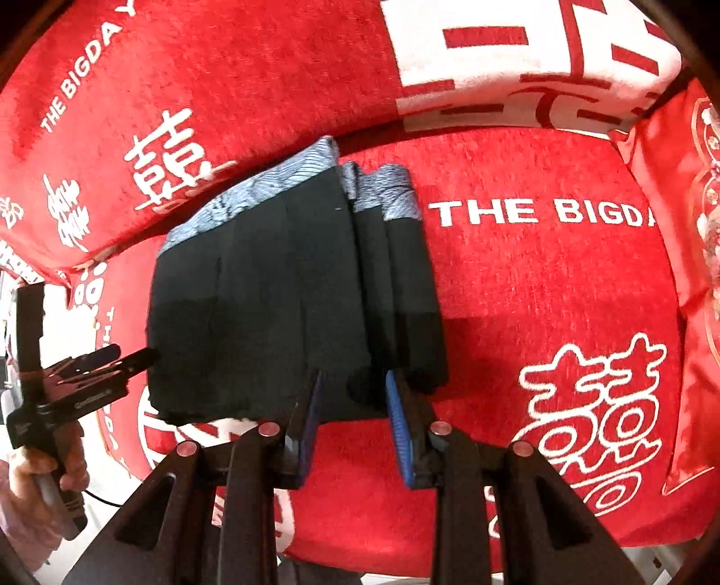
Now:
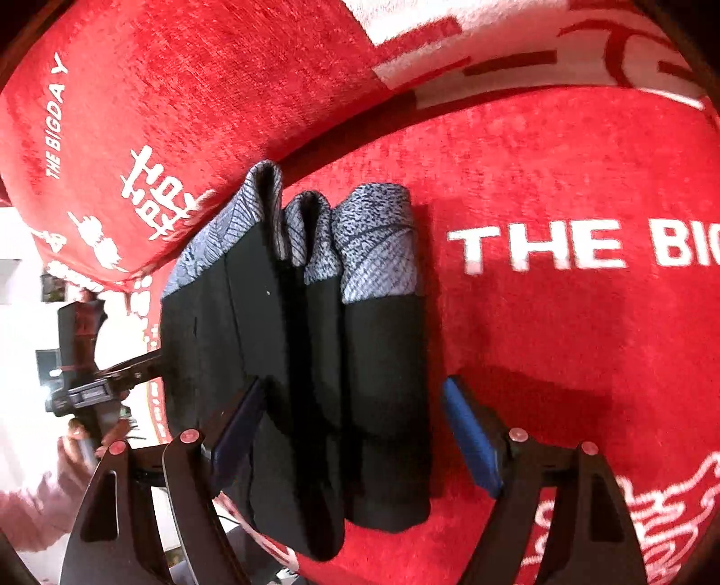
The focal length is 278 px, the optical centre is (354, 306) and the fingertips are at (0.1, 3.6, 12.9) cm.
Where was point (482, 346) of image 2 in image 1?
[456, 265]
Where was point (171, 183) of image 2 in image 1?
[191, 150]
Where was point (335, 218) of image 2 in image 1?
[371, 178]
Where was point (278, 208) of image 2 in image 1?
[340, 166]
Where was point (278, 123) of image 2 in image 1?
[318, 118]
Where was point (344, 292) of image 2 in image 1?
[386, 214]
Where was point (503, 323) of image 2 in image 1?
[467, 252]
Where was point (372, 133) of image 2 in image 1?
[371, 143]
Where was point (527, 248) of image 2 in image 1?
[478, 212]
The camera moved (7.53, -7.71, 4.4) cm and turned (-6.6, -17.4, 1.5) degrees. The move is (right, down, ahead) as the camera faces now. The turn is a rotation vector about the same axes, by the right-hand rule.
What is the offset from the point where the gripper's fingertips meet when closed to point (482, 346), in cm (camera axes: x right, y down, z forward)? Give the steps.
In image 1: (456, 265)
Lens distortion: small
Corrected for the turn = (456, 265) rotated by (6.6, 17.4, -1.5) degrees = (571, 216)
Shift in y = 216 - 346 = -130 px
Pixels from centre = 216 - 306 = -90 px
Depth = (focal length · move down - pixels from centre · move ahead) / shift = (278 · (-7.71) - (-90) · 4.4) / (-130) = (-2143.38 - (-396)) / (-130) = -1747.38 / (-130) = 13.4 cm
Right of the camera ≈ 6.8 cm
Down from the camera ≈ 2.1 cm
Offset = (right, down, depth) - fingertips = (6.8, 2.1, 13.4) - (0.1, 3.6, 12.9) = (6.7, -1.5, 0.5) cm
Would closing now pinch that exact spot? no
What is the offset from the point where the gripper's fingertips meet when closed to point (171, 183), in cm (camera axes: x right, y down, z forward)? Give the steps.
In image 1: (191, 150)
Lens distortion: large, but it mostly cancels out here
Corrected for the turn = (191, 150) rotated by (6.6, 17.4, -1.5) degrees = (279, 131)
Shift in x = 279 - 171 = 108 px
Pixels from centre = 279 - 354 = -75 px
Depth = (focal length · move right - pixels from centre · move ahead) / shift = (278 · 7.53 - (-75) · 4.4) / 108 = (2093.34 - (-330)) / 108 = 2423.34 / 108 = 22.4 cm
Right of the camera ≈ -19.2 cm
Down from the camera ≈ -12.9 cm
Offset = (right, down, depth) - fingertips = (-19.2, -12.9, 22.4) - (0.1, 3.6, 12.9) = (-19.3, -16.5, 9.5) cm
Would closing now pinch that exact spot? no
